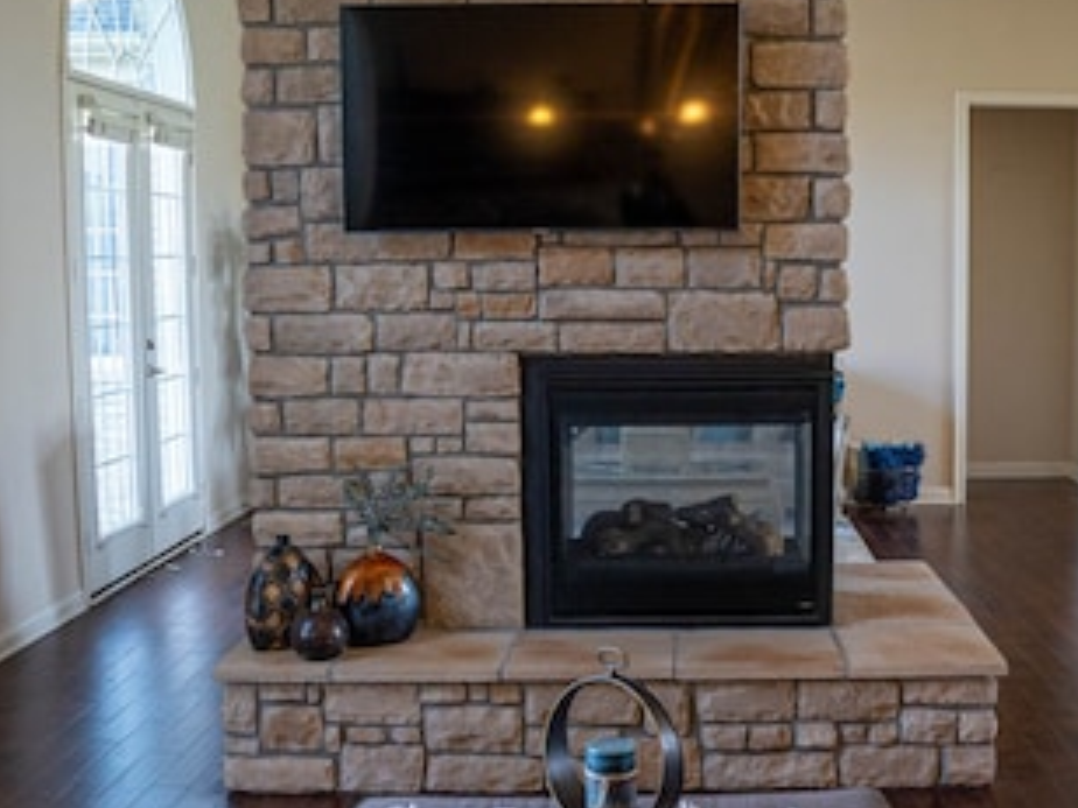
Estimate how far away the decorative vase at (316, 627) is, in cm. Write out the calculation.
Edges: (319, 593), (319, 662)
Real size: about 18.8 cm
Apparent size = 662 - 593 = 69 px
Focal length: about 1540 px
Distance from the camera = focal length * real size / apparent size = 1540 * 18.8 / 69 = 419.6 cm
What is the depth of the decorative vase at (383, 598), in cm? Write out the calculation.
Edges: (378, 549), (378, 647)
Real size: about 27.6 cm
Apparent size = 647 - 549 = 98 px
Distance from the camera = focal length * real size / apparent size = 1540 * 27.6 / 98 = 433.7 cm
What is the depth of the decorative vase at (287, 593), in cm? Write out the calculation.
Edges: (300, 547), (251, 647)
Real size: about 31.5 cm
Apparent size = sqrt((300 - 251)^2 + (647 - 547)^2) = 111 px
Distance from the camera = focal length * real size / apparent size = 1540 * 31.5 / 111 = 437.0 cm
